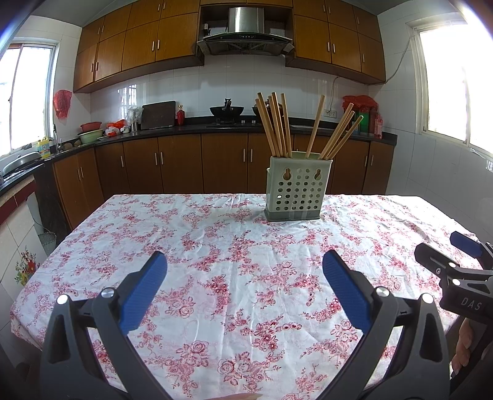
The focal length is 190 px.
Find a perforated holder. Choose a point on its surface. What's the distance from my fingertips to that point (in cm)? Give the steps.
Where the fingertips would meet: pixel (245, 250), depth ≈ 13.1 cm
Perforated holder: pixel (296, 181), depth ≈ 37.4 cm
Forward = object depth - fingertip depth = 37.4 - 13.1 = 24.3 cm
Right of the fingertips ≈ 10.5 cm
Down from the fingertips ≈ -7.4 cm
Total distance = √(forward² + right² + down²) = √(24.3² + 10.5² + (-7.4)²) = 27.5 cm
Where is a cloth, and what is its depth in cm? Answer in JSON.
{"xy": [245, 313], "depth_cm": 20.5}
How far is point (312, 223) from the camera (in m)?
0.404
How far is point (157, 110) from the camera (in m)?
1.751
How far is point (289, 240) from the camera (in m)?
0.347
